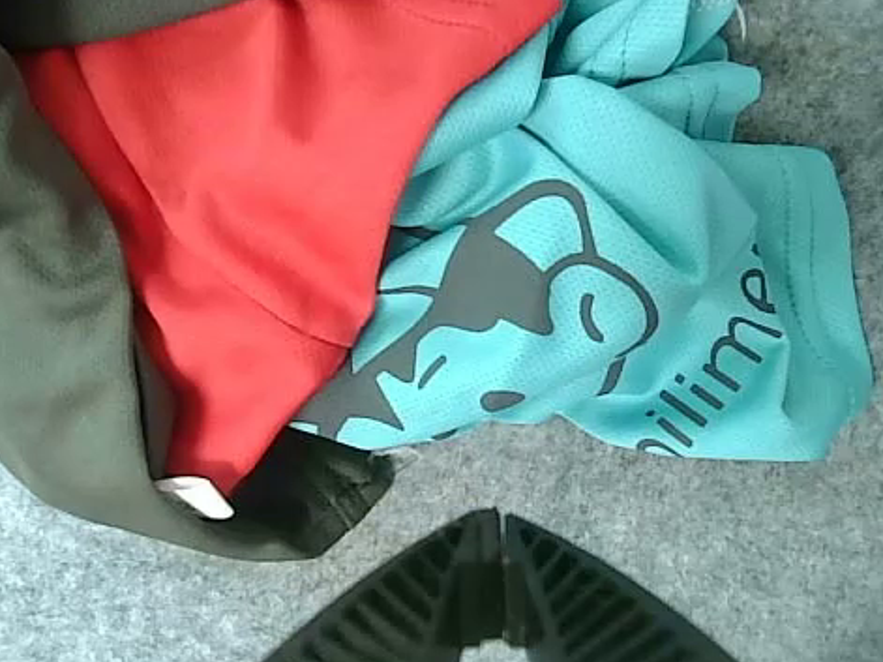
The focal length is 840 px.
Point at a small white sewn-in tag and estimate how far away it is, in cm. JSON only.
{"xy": [199, 494], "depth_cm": 19.2}
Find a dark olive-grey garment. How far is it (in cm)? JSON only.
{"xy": [49, 394], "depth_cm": 18.4}
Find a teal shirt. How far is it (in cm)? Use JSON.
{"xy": [606, 265], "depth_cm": 17.8}
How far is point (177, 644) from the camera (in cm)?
26.9
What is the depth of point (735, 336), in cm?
20.8
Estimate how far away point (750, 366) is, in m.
0.207
